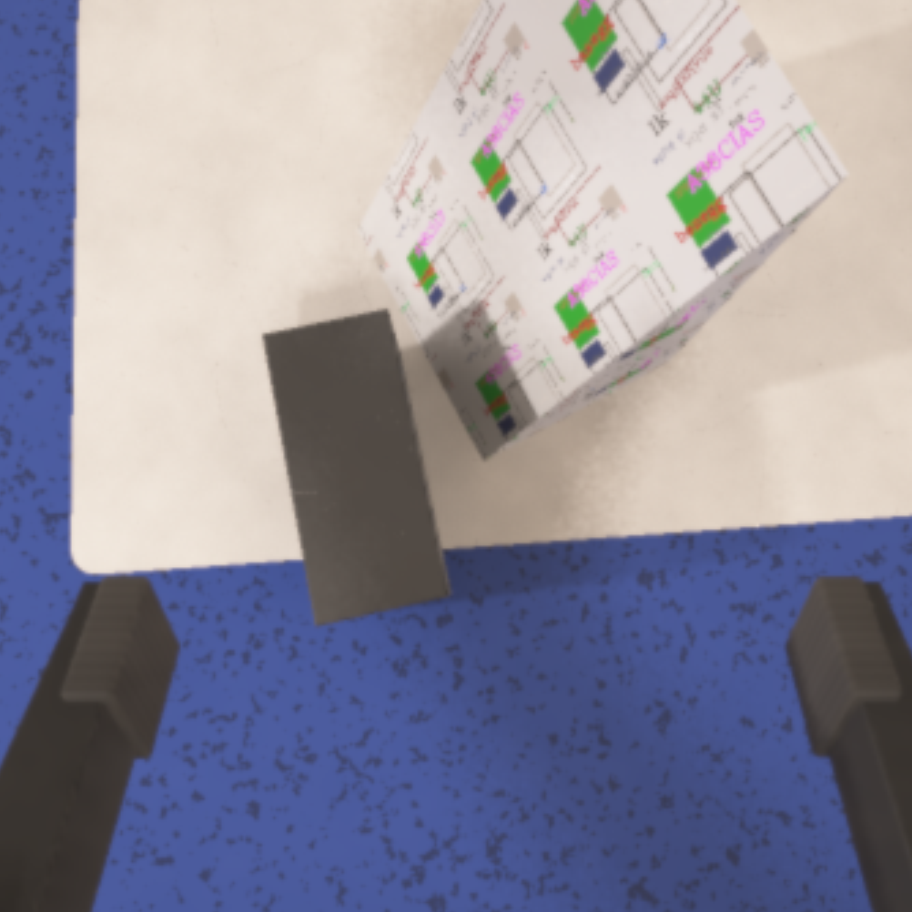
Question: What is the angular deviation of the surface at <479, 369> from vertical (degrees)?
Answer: 26

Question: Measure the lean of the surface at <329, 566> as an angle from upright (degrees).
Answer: 90

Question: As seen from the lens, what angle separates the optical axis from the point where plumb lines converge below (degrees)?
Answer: 8

